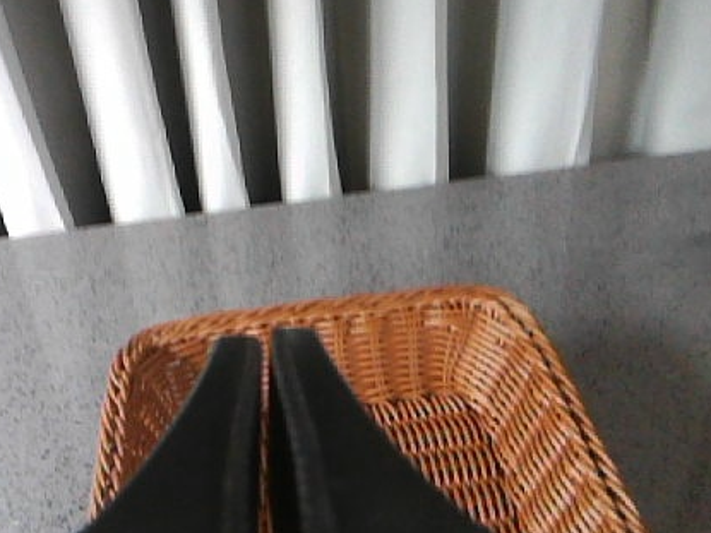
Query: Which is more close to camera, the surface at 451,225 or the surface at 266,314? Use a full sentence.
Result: Comparing the surface at 451,225 and the surface at 266,314, the smaller distance from the camera belongs to the surface at 266,314.
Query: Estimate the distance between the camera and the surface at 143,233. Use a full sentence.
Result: Seen from the camera, the surface at 143,233 lies at a depth of 68.9 cm.
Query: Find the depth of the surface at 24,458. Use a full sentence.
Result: The camera is separated from the surface at 24,458 by 51.8 cm.
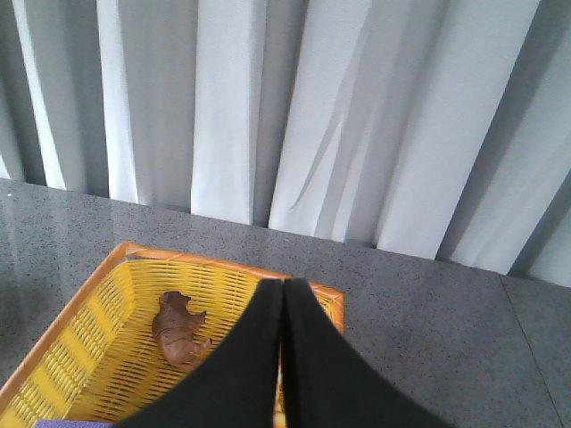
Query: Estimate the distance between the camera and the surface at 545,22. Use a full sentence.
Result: Seen from the camera, the surface at 545,22 lies at a depth of 52.9 cm.
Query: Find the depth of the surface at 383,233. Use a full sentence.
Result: The camera is separated from the surface at 383,233 by 71.2 cm.
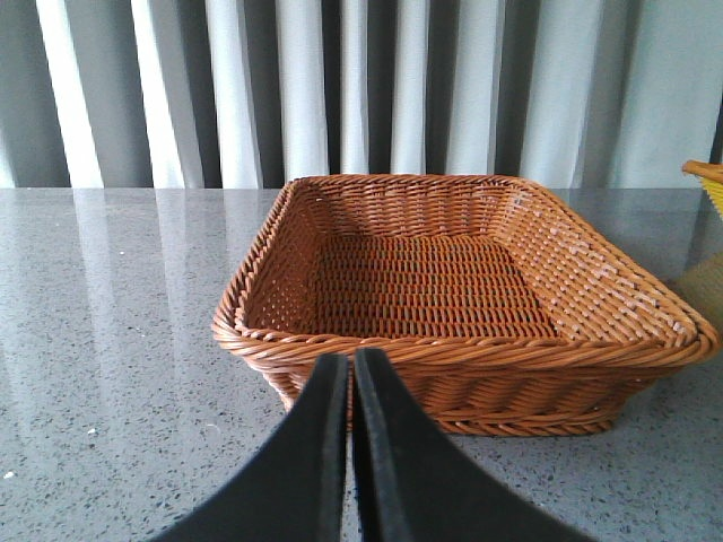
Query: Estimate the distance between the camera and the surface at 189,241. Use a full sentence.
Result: Seen from the camera, the surface at 189,241 lies at a depth of 57.4 cm.
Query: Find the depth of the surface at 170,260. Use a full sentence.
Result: The camera is separated from the surface at 170,260 by 52.5 cm.
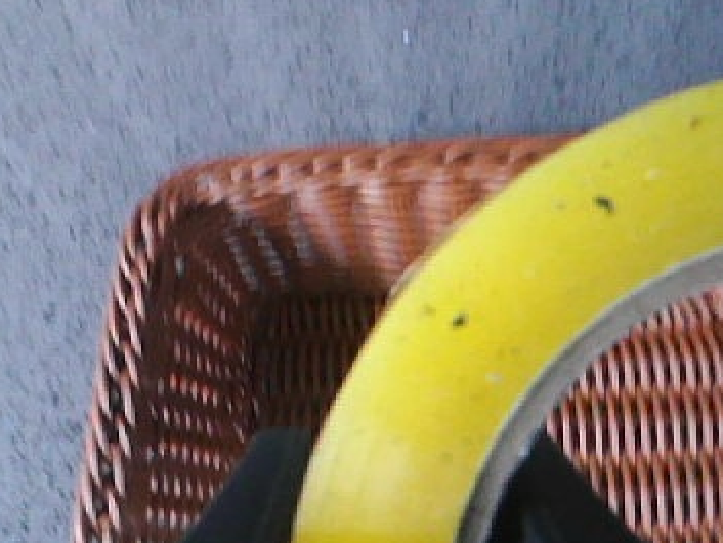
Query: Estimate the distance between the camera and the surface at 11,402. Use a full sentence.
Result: Seen from the camera, the surface at 11,402 lies at a depth of 40.0 cm.
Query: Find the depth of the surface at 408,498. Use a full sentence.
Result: The camera is separated from the surface at 408,498 by 8.5 cm.
